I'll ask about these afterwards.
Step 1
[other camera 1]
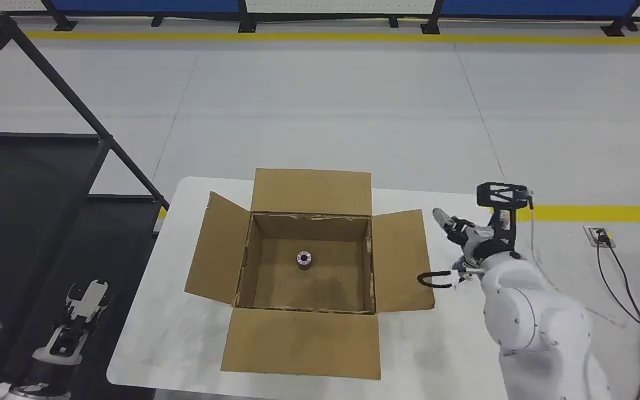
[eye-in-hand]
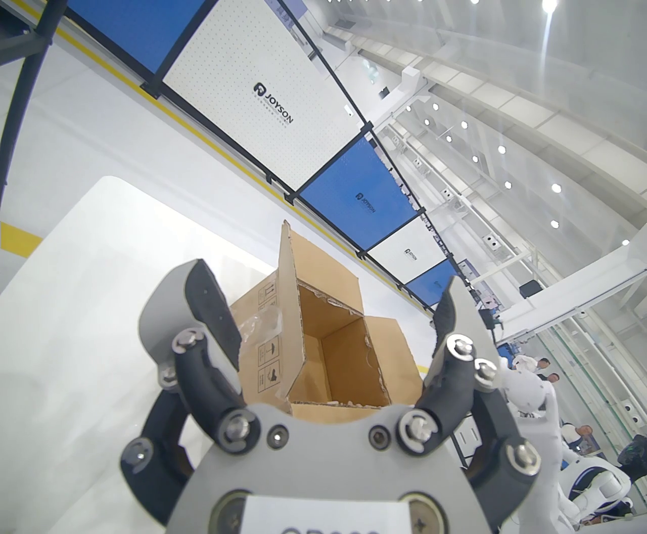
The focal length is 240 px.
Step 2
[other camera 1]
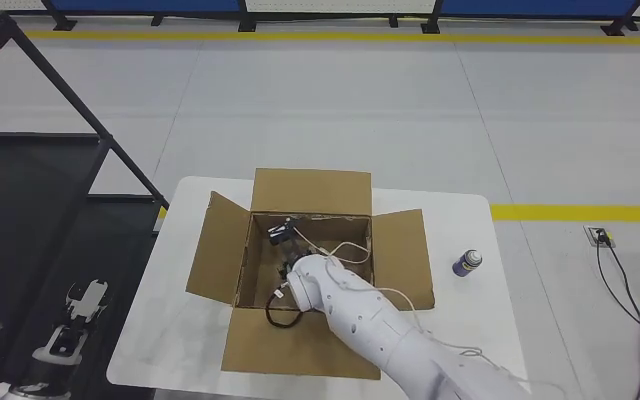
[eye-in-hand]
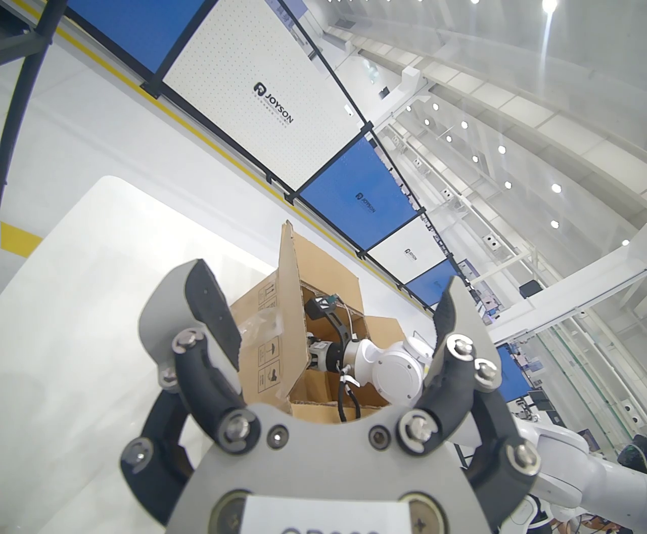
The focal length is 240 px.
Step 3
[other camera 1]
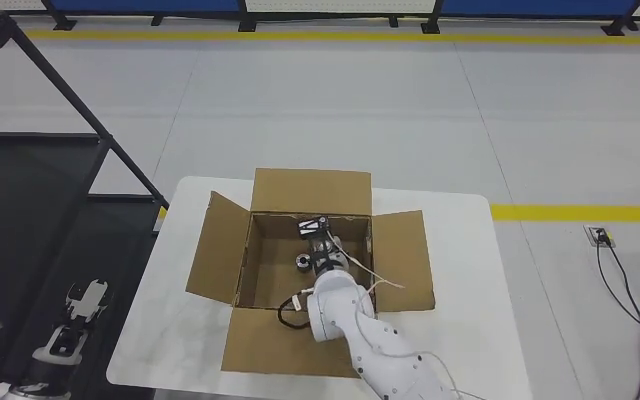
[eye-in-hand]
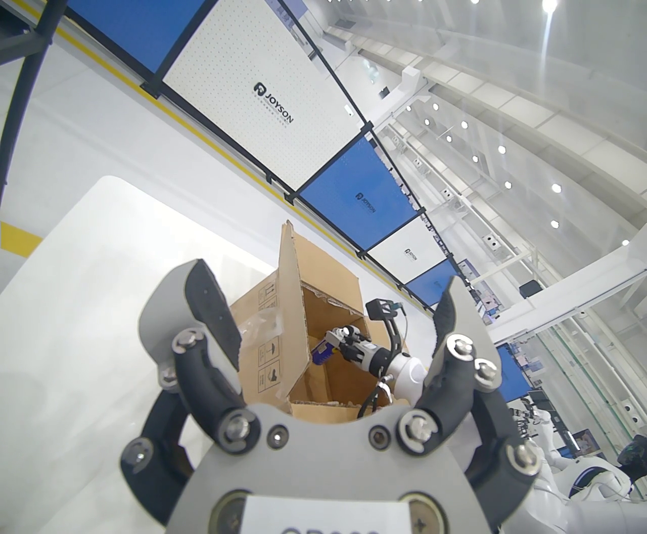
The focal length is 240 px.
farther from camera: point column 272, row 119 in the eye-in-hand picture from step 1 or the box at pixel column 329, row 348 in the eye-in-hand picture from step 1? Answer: Point column 272, row 119 in the eye-in-hand picture from step 1
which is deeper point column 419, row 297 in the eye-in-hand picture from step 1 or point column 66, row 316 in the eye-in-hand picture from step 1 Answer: Point column 419, row 297 in the eye-in-hand picture from step 1
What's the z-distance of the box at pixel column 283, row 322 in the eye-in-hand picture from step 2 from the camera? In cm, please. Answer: 36 centimeters
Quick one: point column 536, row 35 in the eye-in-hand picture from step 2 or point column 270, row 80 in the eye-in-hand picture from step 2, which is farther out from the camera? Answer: Point column 536, row 35 in the eye-in-hand picture from step 2
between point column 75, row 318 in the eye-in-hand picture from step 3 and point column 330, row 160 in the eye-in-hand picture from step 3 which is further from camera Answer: Point column 330, row 160 in the eye-in-hand picture from step 3
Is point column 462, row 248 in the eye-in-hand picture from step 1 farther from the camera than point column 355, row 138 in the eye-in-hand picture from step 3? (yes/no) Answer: Yes
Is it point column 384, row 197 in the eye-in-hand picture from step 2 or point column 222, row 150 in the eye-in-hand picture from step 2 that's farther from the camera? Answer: Point column 384, row 197 in the eye-in-hand picture from step 2
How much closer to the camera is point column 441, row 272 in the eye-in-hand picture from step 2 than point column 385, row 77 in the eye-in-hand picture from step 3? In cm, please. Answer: 102 centimeters
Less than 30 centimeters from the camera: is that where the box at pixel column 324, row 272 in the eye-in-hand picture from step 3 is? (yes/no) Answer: No
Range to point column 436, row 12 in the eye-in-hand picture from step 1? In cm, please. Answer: 447 centimeters
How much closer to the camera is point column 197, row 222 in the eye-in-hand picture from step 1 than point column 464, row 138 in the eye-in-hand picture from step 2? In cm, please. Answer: 443 centimeters
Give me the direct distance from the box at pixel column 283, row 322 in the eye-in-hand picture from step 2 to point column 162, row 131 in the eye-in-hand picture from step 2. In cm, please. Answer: 197 centimeters
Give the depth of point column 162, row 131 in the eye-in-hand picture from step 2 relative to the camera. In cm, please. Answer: 163 centimeters
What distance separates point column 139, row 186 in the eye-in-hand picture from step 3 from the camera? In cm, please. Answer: 126 centimeters
